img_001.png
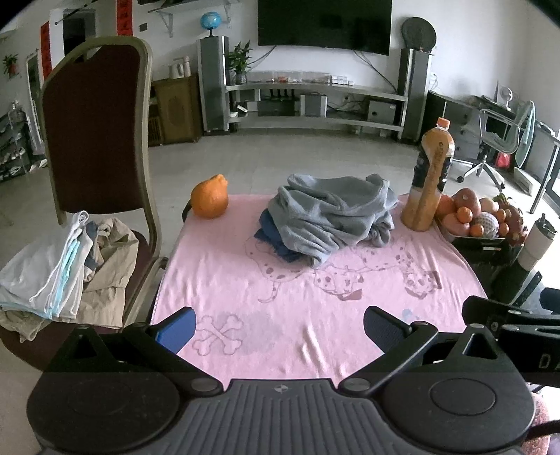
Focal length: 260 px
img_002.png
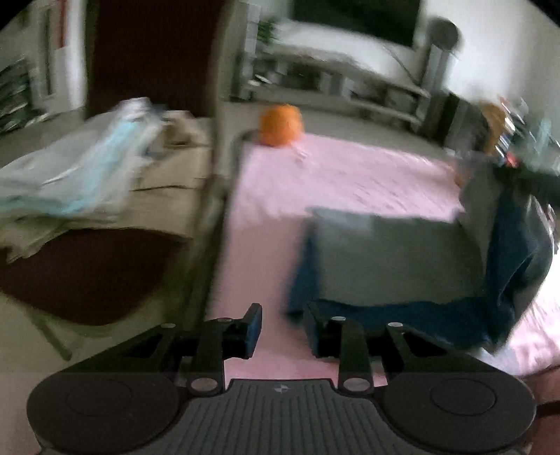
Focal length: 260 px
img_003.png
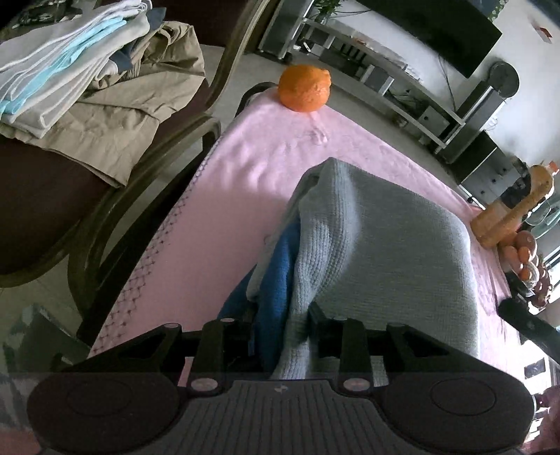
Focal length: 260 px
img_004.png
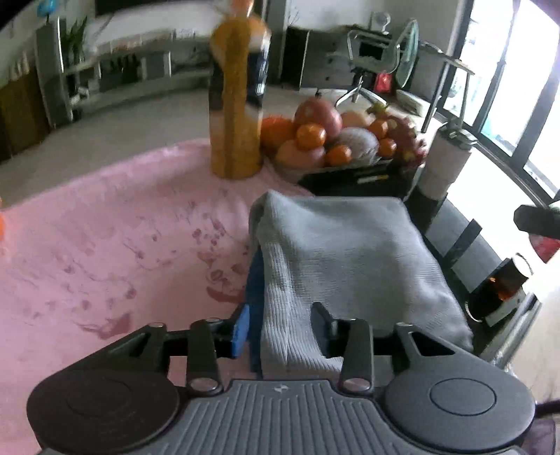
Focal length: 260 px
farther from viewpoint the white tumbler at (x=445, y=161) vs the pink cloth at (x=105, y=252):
the white tumbler
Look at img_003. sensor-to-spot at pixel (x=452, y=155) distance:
199.7 centimeters
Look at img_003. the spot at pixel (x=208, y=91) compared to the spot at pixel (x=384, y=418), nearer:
the spot at pixel (x=384, y=418)
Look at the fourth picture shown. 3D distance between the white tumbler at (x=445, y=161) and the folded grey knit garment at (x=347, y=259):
33.1 centimeters
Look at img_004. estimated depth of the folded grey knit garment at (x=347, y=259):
26.3 centimeters
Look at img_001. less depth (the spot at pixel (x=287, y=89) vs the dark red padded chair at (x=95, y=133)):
the dark red padded chair at (x=95, y=133)
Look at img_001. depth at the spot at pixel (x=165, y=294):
46.0 centimeters
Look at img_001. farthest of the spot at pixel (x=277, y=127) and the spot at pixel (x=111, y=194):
the spot at pixel (x=277, y=127)
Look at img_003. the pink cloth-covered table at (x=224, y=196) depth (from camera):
25.1 centimeters
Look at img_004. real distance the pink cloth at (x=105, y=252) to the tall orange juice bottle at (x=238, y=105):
28.0 centimeters
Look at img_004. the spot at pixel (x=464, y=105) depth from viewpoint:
171.2 centimeters
